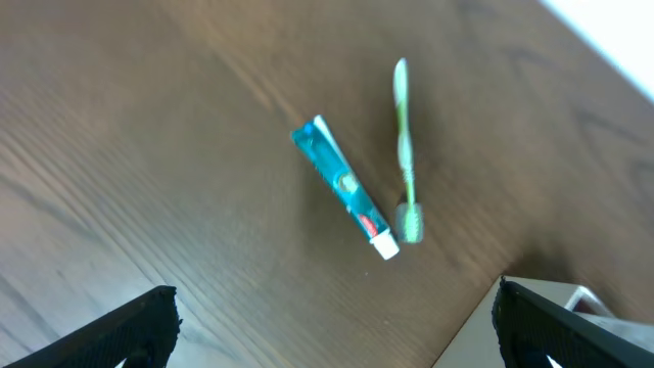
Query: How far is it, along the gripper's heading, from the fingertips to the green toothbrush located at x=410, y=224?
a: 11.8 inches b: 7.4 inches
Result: b: 7.4 inches
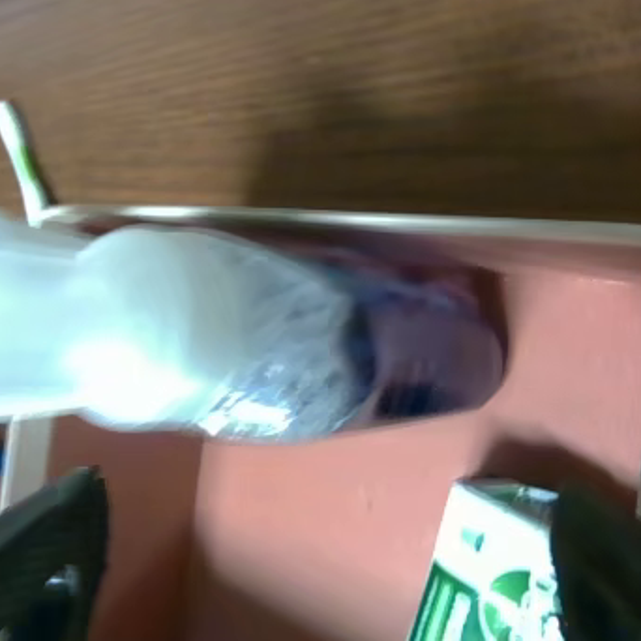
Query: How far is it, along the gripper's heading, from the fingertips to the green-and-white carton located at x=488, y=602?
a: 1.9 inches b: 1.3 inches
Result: a: 1.9 inches
